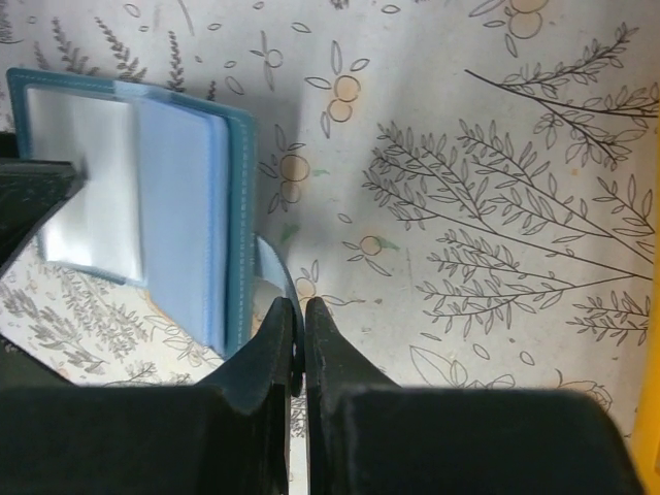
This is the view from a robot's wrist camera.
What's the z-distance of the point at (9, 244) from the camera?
around 7 in
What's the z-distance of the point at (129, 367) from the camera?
around 10 in
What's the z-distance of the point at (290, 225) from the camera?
around 7 in
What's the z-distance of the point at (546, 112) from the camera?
around 5 in
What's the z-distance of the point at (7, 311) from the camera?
around 12 in
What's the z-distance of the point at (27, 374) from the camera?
around 12 in
